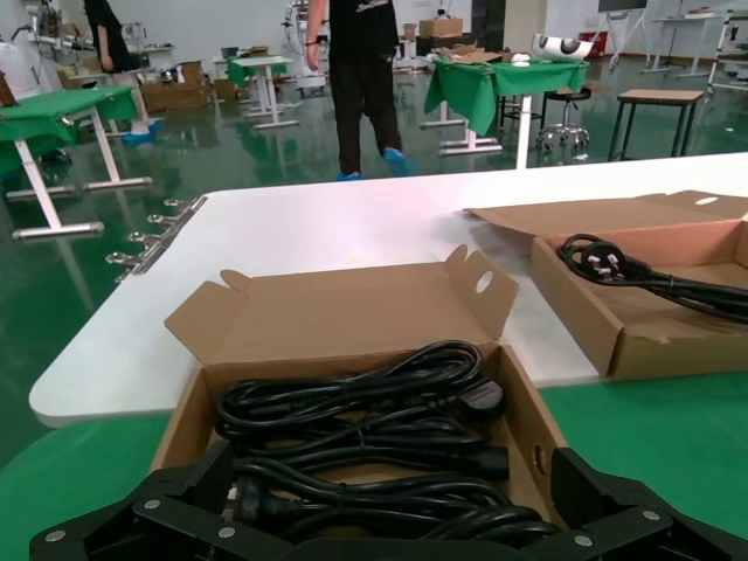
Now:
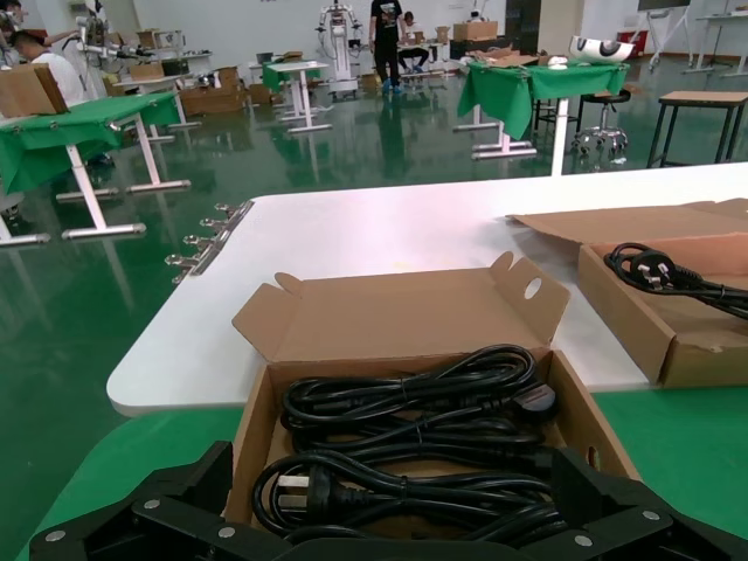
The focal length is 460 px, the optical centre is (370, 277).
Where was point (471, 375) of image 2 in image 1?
[417, 373]
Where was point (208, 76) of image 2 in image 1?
[171, 70]
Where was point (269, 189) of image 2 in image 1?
[232, 186]
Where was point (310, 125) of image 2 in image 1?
[276, 121]
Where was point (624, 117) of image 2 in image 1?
[586, 115]
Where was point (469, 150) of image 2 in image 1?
[436, 146]
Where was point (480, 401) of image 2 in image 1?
[426, 400]
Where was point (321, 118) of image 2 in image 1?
[289, 114]
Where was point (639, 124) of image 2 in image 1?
[601, 121]
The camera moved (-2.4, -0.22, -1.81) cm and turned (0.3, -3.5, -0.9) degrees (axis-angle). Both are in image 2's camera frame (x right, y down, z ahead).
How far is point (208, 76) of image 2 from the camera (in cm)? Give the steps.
Same point in image 1: (171, 70)
Lens distortion: small
Corrected for the turn = (171, 70) rotated by (-0.3, 3.5, 0.9) degrees = (207, 75)
Shift in x = 207 − 208 = -1 px, too small to triangulate
Depth ≈ 578.7 cm
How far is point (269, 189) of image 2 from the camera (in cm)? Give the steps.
Same point in image 1: (232, 186)
Lens distortion: small
Corrected for the turn = (232, 186) rotated by (-0.3, 3.5, 0.9) degrees = (264, 188)
Shift in x = 264 − 269 = -5 px, too small to triangulate
Depth ≈ 343.1 cm
